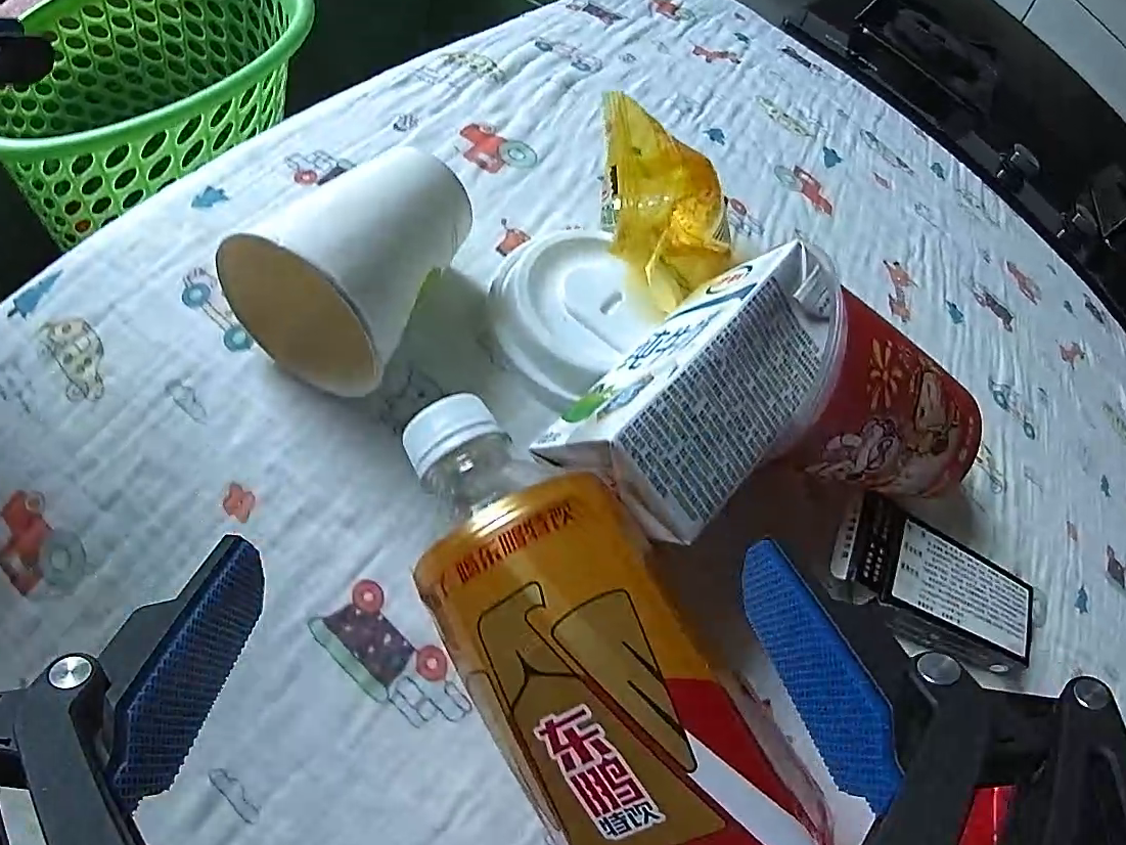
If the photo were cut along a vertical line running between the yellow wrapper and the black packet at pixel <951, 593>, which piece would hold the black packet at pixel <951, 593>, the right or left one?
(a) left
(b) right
b
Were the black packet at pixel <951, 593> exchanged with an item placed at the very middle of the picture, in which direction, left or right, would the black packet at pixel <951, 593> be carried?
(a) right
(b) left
b
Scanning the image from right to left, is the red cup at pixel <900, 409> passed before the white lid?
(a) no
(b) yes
b
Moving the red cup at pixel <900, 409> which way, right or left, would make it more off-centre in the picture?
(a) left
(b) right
b
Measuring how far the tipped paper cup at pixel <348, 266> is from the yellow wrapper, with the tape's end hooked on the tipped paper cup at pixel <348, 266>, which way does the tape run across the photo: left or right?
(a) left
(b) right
b
